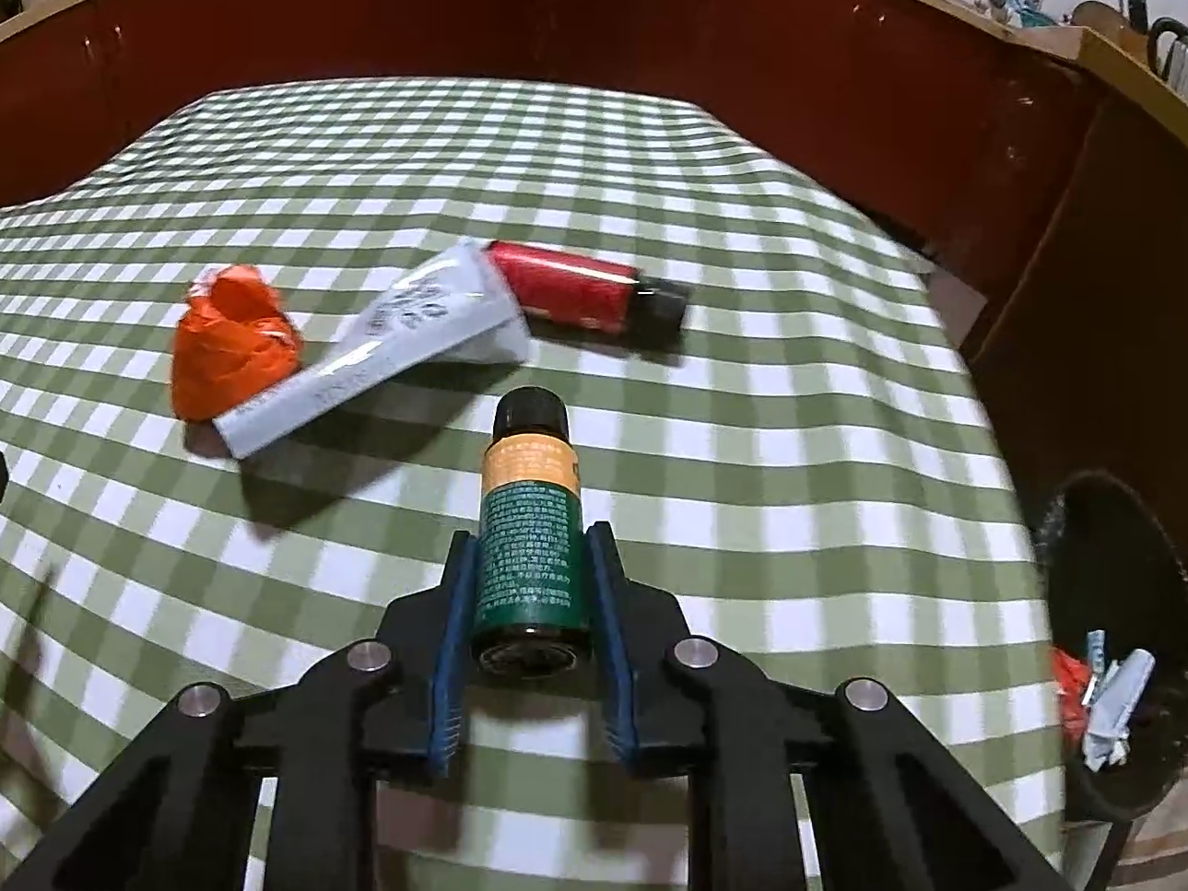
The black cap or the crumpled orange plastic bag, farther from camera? the black cap
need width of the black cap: ~0.018 m
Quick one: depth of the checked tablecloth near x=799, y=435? ~0.162 m
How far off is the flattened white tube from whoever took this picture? ~0.142 m
